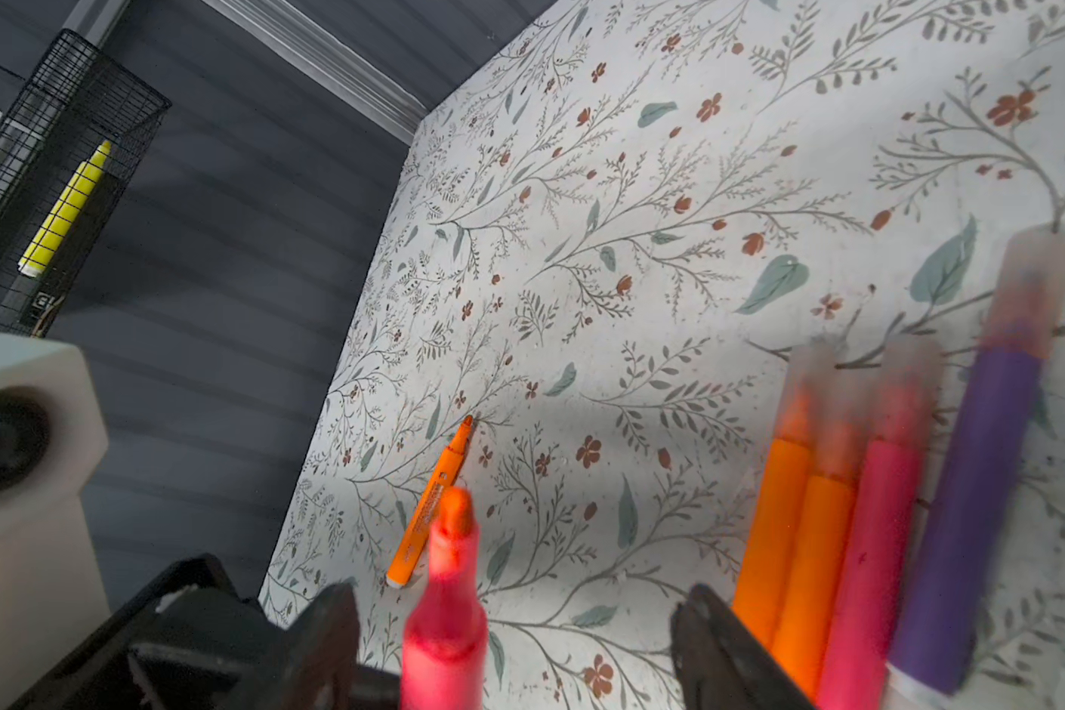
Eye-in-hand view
> If a card slides sideways across the lens and the pink pen at column 853, row 672 is still visible after the orange pen at column 415, row 537 is hidden, which side did the card come from, right or left?
left
> If a cursor moved straight across the picture from left to right, would it pass the orange pen at column 415, row 537 before the pink pen at column 853, row 672?
yes
> After exchanging the positions of the orange pen at column 415, row 537 and the pink pen at column 853, row 672, would the camera see the pink pen at column 853, row 672 as the nearer of the two?
no
> If the pen cap at column 1035, row 276 were pushed to the right in the image, would it end up nearer the photo's centre?
no
> If you cropped rows off the bottom of the photo one at a time, which of the pen cap at column 1035, row 276 or the pink pen at column 853, row 672 would disappear first?
the pink pen
